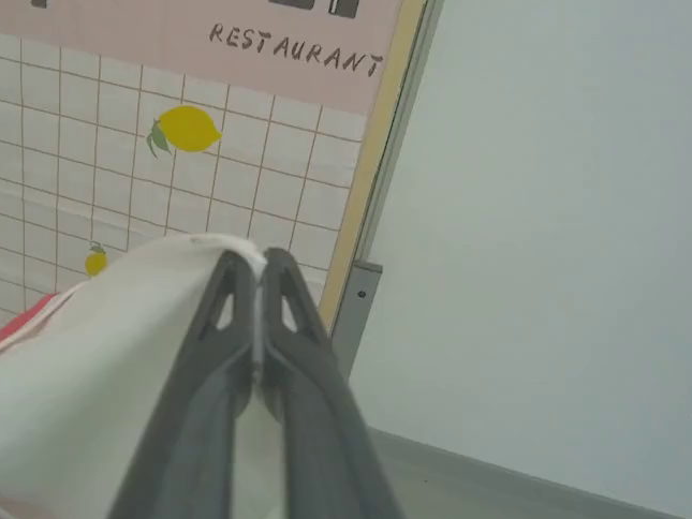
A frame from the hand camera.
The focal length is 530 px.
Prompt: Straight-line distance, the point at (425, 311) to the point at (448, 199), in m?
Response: 0.180 meters.

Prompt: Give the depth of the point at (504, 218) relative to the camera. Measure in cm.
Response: 76.8 centimeters.

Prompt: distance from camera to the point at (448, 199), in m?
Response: 0.762 meters.

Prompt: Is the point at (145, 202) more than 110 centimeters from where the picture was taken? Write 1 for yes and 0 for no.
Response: 0

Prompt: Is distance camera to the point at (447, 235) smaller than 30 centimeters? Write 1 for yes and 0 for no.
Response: 0

